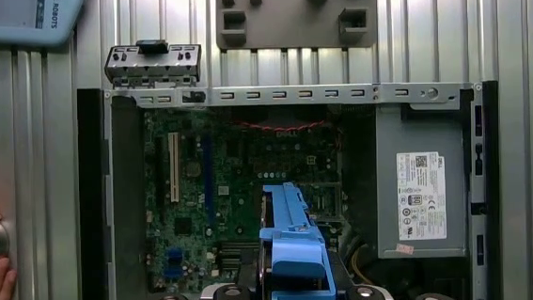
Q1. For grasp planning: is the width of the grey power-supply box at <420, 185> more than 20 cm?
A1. no

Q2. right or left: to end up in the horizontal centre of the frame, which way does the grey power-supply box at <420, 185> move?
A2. left

